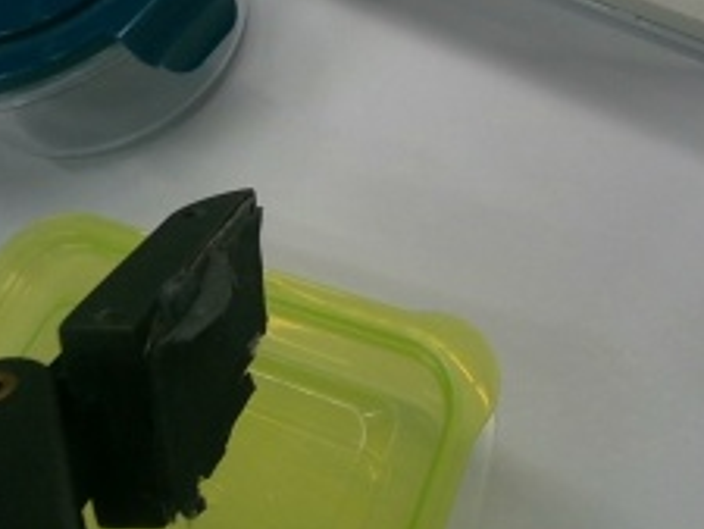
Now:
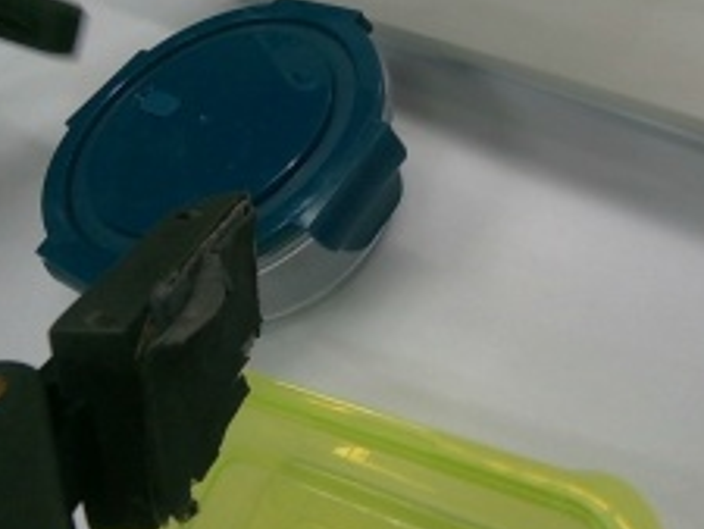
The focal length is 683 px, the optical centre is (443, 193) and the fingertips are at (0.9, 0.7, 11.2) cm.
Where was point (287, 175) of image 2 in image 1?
out of view
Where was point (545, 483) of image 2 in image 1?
[387, 325]
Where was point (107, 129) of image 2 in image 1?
out of view
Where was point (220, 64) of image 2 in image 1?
out of view
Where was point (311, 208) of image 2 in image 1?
[127, 19]
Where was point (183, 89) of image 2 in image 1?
out of view
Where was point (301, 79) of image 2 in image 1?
out of view
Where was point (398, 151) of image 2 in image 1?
out of view
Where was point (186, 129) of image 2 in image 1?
out of view
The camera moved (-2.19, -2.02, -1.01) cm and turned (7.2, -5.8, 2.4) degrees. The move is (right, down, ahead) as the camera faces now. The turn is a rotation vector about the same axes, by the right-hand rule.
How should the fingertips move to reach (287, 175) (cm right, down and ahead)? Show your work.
Match in image 1: out of view, so can't triangulate
Estimated depth ≈ 24.0 cm
Right of the camera = (x - centre x) * depth / focal length = (287 - 443) * 24.0 / 683 = -5.5 cm
Down from the camera = (y - centre y) * depth / focal length = (175 - 193) * 24.0 / 683 = -0.6 cm
Offset = (right, down, depth) - fingertips = (-5.5, -0.6, 24.0) - (0.9, 0.7, 11.2) = (-6.4, -1.3, 12.8) cm
Between the fingers? no
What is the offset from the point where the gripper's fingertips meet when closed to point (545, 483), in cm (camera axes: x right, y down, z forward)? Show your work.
Match in image 1: (387, 325)
Lens distortion: small
With the camera's turn undone = (387, 325) rotated by (-7.2, 5.8, -2.4) degrees = (463, 417)
Disparity in x = 463 - 545 = -82 px
Pixels from centre = 463 - 443 = 20 px
Depth = (focal length * move right - pixels from centre * move ahead) / disparity = (683 * (-2.19) - 20 * (-1.01)) / (-82) = (-1495.77 - (-20.2)) / (-82) = -1475.57 / (-82) = 18.0 cm
Right of the camera = (x - centre x) * depth / focal length = (545 - 443) * 18.0 / 683 = 2.7 cm
Down from the camera = (y - centre y) * depth / focal length = (483 - 193) * 18.0 / 683 = 7.6 cm
Offset = (right, down, depth) - fingertips = (2.7, 7.6, 18.0) - (0.9, 0.7, 11.2) = (1.8, 6.9, 6.8) cm
Between the fingers? no
